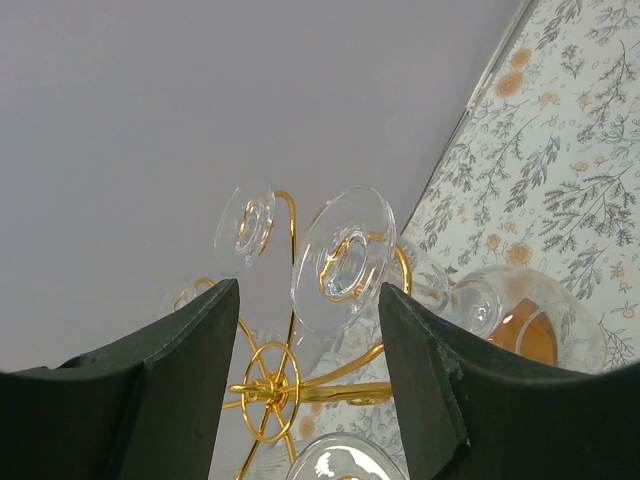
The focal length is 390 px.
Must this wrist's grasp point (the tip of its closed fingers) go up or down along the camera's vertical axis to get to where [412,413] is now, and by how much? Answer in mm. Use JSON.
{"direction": "down", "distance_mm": 26}

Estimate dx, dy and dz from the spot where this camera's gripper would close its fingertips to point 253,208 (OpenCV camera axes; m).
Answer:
(-0.038, -0.041, 0.112)

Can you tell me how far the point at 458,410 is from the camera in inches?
2.76

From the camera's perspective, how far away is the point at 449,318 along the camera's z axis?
19.65 inches

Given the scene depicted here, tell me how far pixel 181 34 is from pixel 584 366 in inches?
20.65

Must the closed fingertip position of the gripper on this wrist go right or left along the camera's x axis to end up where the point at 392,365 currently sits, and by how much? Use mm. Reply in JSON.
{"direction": "right", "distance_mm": 27}

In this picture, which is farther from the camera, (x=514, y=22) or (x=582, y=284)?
(x=514, y=22)

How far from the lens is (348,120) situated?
1.721 ft

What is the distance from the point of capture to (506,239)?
48.6 cm

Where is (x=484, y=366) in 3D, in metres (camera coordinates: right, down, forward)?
(0.032, 0.023, 0.072)

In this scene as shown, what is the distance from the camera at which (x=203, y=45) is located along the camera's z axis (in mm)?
409

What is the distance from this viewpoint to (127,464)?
6.7 centimetres

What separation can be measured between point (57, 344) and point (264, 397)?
35.5cm

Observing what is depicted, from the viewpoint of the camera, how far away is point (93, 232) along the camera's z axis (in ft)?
1.411

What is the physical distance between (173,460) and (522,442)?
2.66 inches

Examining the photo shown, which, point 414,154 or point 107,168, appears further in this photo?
point 414,154

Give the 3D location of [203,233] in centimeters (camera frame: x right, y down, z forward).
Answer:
(-13.5, -1.3, 48.9)

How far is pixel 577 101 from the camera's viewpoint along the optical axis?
471mm

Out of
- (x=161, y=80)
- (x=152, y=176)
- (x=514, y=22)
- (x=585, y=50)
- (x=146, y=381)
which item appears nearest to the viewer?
(x=146, y=381)

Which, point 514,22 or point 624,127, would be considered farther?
point 514,22

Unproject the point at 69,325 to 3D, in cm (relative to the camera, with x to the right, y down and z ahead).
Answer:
(-28.4, 9.6, 45.5)

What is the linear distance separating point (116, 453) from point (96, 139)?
0.411m

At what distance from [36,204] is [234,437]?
467 millimetres

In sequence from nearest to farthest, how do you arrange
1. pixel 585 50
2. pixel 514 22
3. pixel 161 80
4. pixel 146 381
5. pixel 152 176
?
pixel 146 381 → pixel 161 80 → pixel 152 176 → pixel 585 50 → pixel 514 22

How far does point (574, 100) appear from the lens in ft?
1.554

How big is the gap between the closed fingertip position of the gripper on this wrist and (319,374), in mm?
550

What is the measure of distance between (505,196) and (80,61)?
0.503 metres
